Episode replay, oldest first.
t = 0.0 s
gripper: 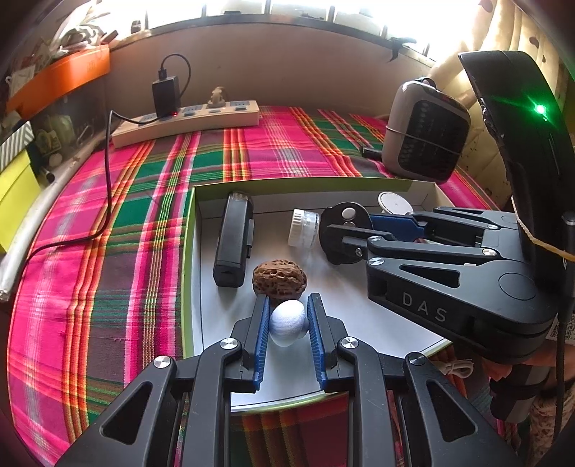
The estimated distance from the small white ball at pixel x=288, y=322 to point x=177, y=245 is 10.7 centimetres.
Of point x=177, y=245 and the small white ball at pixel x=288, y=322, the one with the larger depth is point x=177, y=245.
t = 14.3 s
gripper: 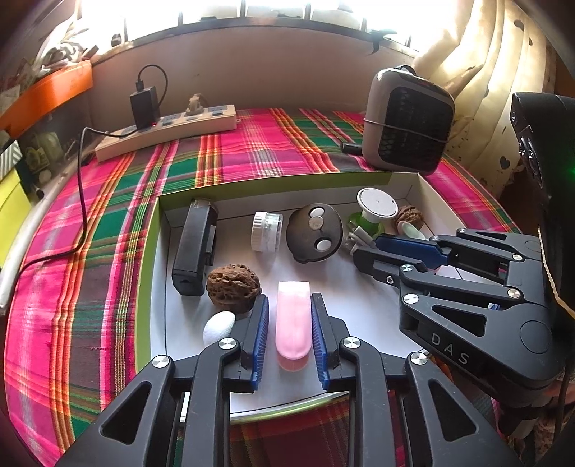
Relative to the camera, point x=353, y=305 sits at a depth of 13.7 centimetres.
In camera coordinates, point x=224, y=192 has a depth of 15.6 centimetres.
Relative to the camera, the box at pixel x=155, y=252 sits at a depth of 12.6 centimetres.
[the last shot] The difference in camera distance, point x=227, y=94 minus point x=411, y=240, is 26.2 centimetres.
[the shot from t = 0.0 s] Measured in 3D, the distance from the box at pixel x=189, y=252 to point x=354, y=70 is 52.9 centimetres.
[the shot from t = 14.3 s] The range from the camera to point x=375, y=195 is 16.0 centimetres.
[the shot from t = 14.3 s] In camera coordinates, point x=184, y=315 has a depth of 12.2 centimetres.
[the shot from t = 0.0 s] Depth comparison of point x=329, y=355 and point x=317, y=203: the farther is point x=317, y=203.
